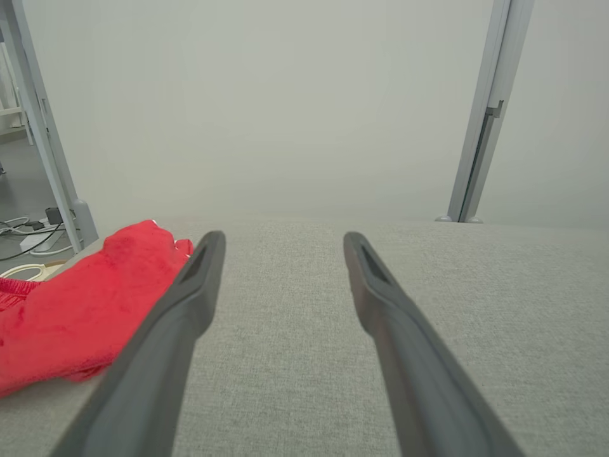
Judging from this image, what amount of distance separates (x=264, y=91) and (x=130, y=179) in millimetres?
423

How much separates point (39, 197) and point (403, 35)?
1729mm

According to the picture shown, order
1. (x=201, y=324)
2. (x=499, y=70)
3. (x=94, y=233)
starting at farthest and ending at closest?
(x=94, y=233) → (x=499, y=70) → (x=201, y=324)

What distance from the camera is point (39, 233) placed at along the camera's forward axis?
1100 mm

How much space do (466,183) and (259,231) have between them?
0.528m

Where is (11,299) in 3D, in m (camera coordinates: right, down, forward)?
(-0.269, 0.065, 0.268)

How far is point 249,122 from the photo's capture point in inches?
26.89

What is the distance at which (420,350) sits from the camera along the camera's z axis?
0.065m

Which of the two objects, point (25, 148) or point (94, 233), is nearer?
point (94, 233)

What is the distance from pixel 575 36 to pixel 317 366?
2.436ft

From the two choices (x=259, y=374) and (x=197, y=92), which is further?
(x=197, y=92)

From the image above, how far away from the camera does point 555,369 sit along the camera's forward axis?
22.4 cm

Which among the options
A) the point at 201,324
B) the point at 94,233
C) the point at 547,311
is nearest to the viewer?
the point at 201,324

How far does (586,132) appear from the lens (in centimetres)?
62.4

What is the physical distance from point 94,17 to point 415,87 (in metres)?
0.684

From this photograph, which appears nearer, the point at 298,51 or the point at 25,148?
the point at 298,51

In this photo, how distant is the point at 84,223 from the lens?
33.84 inches

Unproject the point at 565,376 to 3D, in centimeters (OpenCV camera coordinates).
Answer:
(18.5, 10.5, 21.9)

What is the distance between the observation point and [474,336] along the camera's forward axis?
0.250 metres

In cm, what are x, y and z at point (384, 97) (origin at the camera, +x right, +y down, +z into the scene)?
(16.6, -27.0, 63.2)

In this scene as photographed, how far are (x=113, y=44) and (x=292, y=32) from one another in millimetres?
390

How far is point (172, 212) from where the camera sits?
809 mm

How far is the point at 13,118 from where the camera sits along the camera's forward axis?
248.3 centimetres
